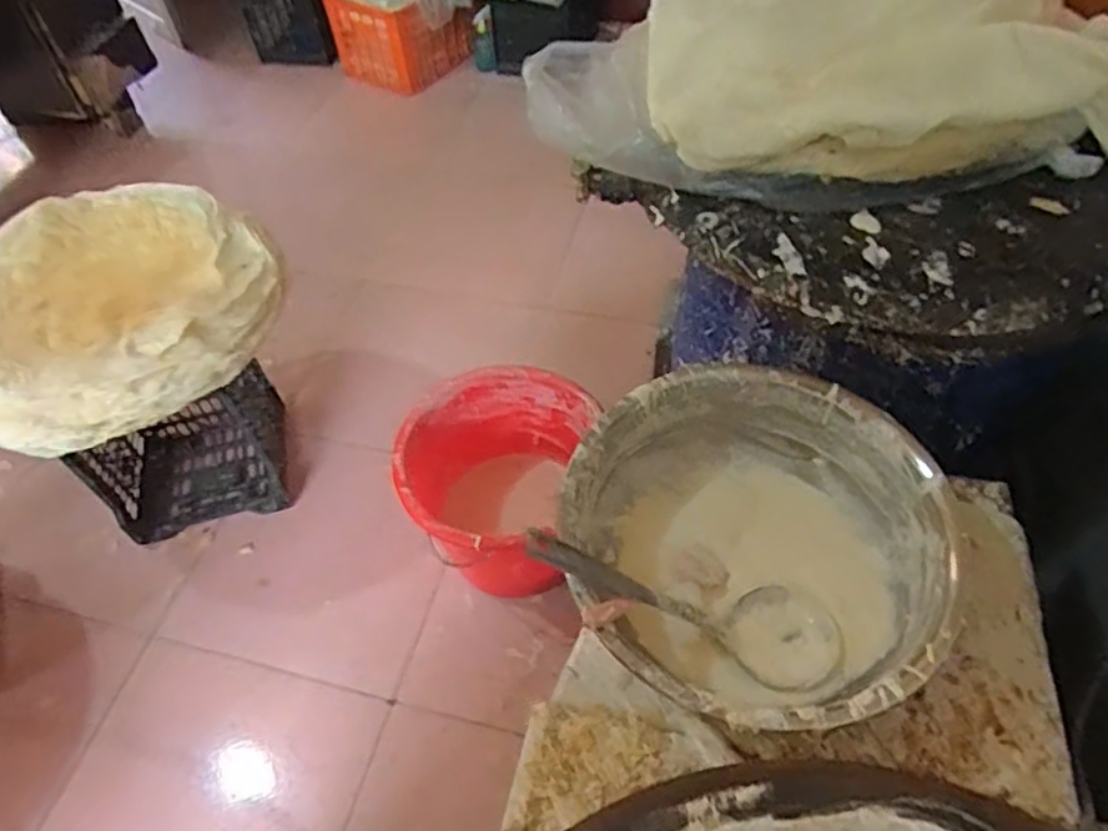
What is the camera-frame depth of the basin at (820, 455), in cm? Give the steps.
Edge pixels: (558, 535), (957, 535)
True size across the view ≈ 42.0 cm
Apparent size = 957 − 558 = 399 px
Focal length ≈ 760 px
Depth = focal length × true size / apparent size = 760 × 42.0 / 399 = 80.0 cm
